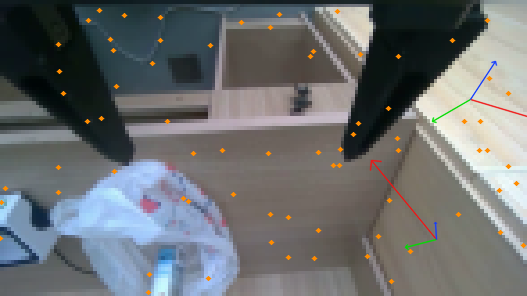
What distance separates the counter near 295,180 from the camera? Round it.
46 centimetres

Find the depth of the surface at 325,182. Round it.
47 centimetres

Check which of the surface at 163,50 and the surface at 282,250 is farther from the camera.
the surface at 163,50

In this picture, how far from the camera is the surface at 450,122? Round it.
39 centimetres

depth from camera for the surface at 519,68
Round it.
52 centimetres

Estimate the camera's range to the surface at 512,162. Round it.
33 centimetres

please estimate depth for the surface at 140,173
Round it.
38 centimetres

